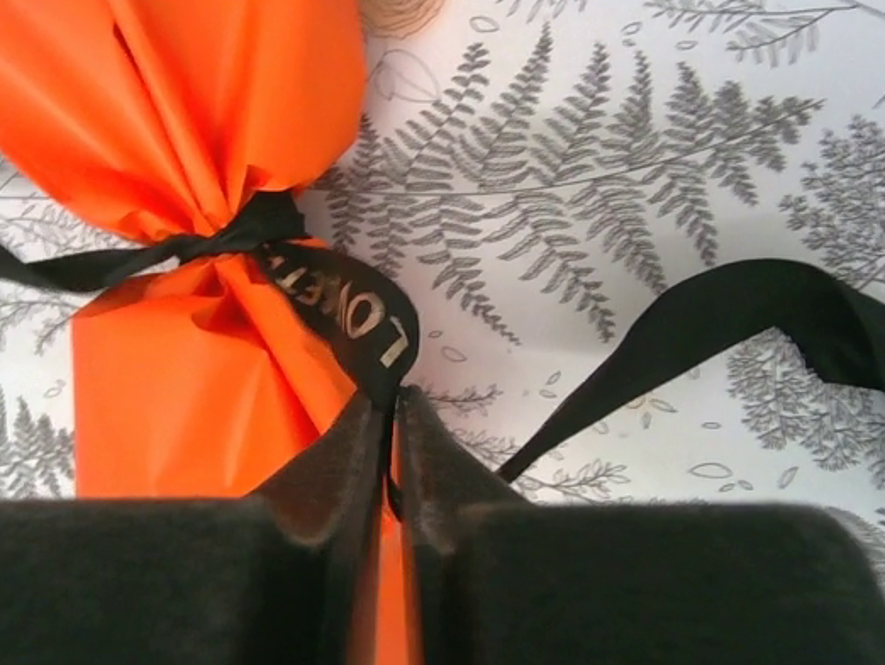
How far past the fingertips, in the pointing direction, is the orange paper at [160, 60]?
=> around 9.0 cm
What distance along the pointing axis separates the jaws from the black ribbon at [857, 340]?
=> around 3.3 cm
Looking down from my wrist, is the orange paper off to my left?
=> yes
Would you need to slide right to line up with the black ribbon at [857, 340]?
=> yes
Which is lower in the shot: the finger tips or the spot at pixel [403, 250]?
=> the finger tips
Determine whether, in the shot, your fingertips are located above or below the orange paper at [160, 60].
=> below
